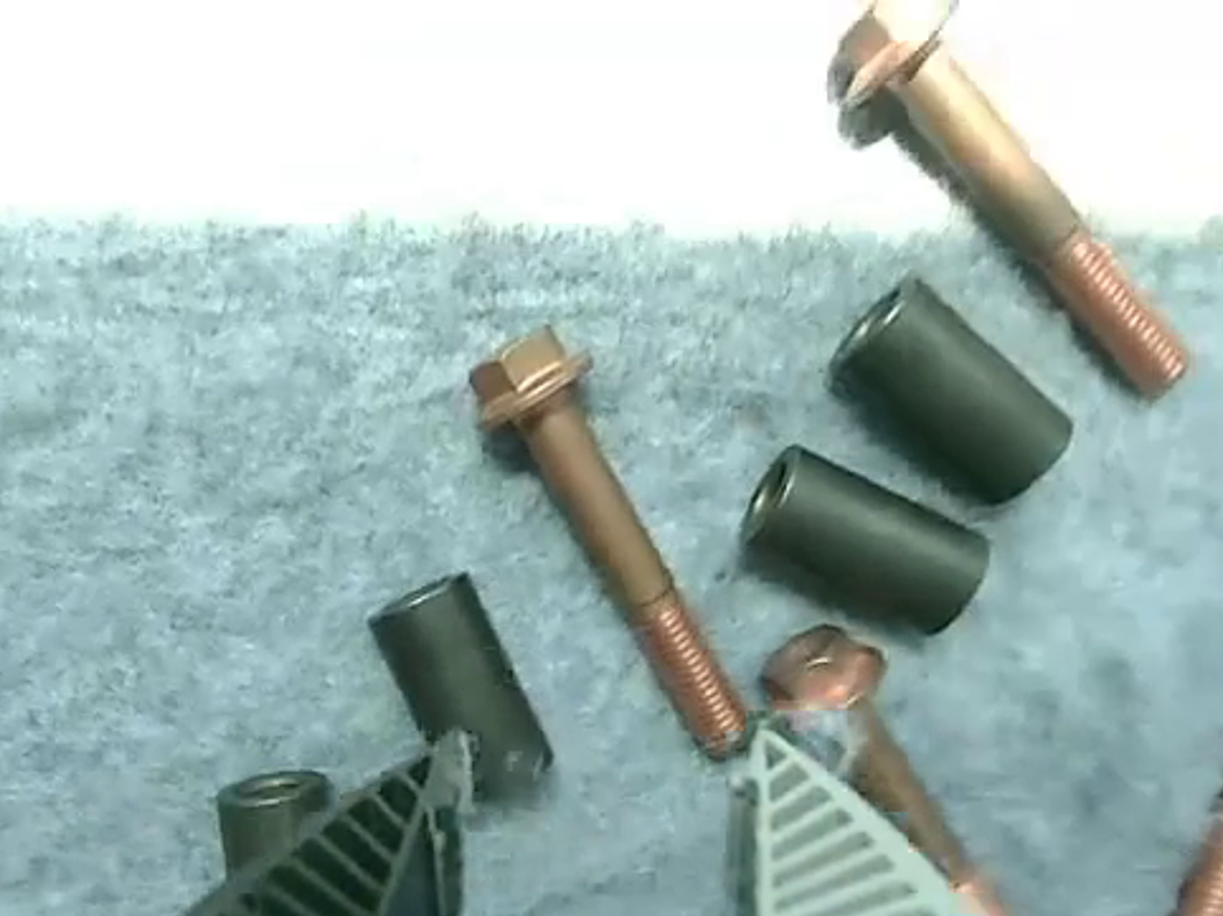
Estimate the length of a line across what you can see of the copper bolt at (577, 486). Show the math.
Real size ≈ 6.6 cm
Opposite edges: (514, 343), (680, 716)
Size in pixels = sqrt((680 - 514)^2 + (716 - 343)^2) = 408 px
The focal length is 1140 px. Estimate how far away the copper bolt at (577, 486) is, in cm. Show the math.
Distance from the camera = focal length * real size / size in pixels = 1140 * 6.6 / 408 = 18.4 cm
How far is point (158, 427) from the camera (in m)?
0.18
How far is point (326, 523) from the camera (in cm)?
18.6
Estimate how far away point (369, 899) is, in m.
0.11
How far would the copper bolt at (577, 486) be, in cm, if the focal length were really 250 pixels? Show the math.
Distance from the camera = focal length * real size / size in pixels = 250 * 6.6 / 408 = 4.0 cm
